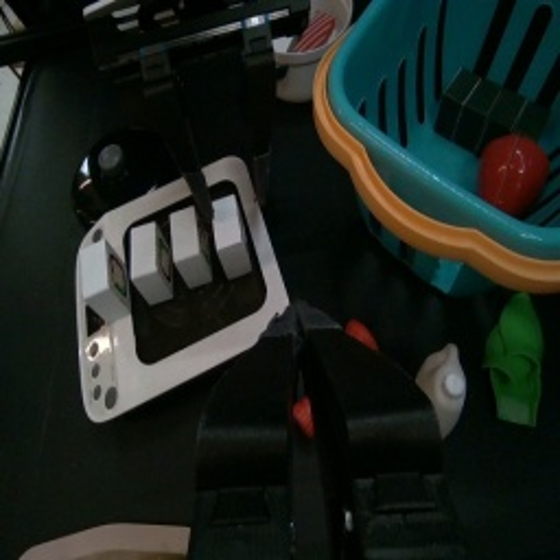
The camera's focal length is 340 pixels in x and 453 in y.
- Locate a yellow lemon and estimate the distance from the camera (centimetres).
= can't see any yellow lemon
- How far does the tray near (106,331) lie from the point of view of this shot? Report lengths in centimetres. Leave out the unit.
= 28
